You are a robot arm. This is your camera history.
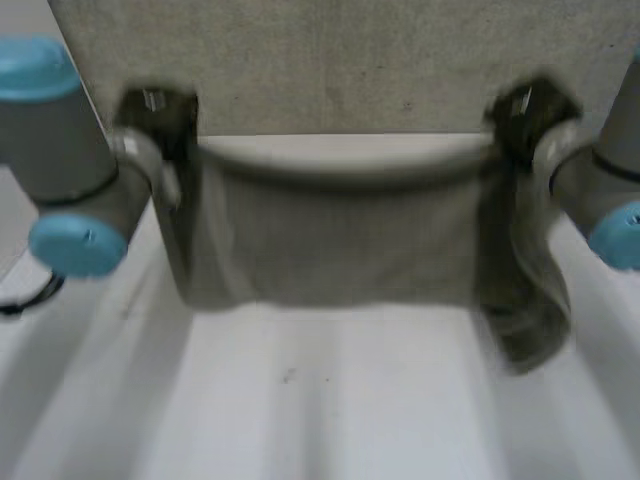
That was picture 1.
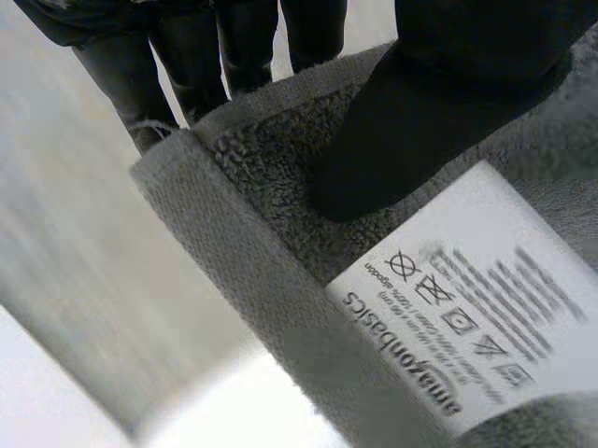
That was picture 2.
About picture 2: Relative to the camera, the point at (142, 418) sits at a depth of 59cm.
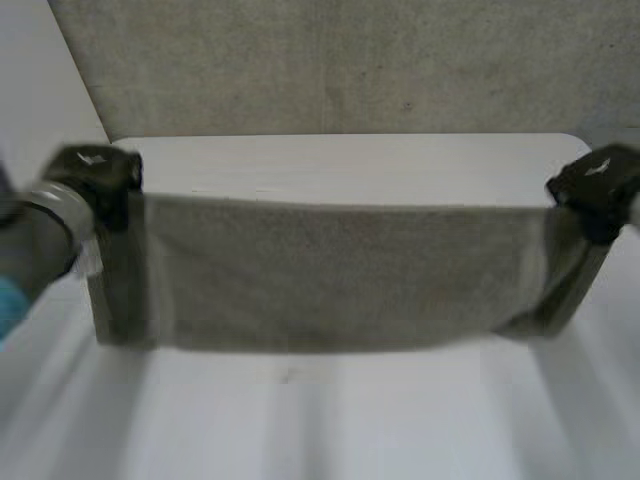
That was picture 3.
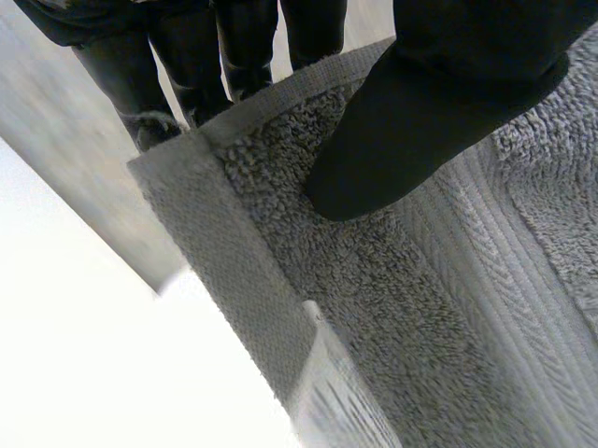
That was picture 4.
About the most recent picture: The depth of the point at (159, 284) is 72cm.
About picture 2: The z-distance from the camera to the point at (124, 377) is 59cm.
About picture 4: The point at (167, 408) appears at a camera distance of 46cm.
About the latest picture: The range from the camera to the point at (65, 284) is 51cm.
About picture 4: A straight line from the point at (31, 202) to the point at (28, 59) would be 21cm long.
